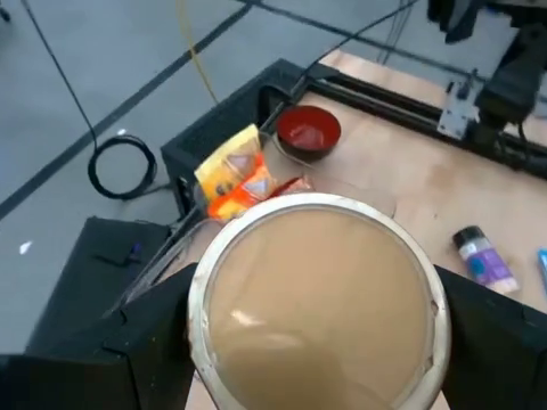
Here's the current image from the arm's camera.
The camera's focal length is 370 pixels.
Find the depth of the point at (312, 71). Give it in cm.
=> 81.6 centimeters
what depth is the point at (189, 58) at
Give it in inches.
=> 87.4 inches
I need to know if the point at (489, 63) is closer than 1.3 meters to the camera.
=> No
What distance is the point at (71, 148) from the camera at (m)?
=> 1.700 meters
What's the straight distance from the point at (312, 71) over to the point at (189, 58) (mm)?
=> 1633 millimeters
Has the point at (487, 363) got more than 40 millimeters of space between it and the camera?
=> Yes
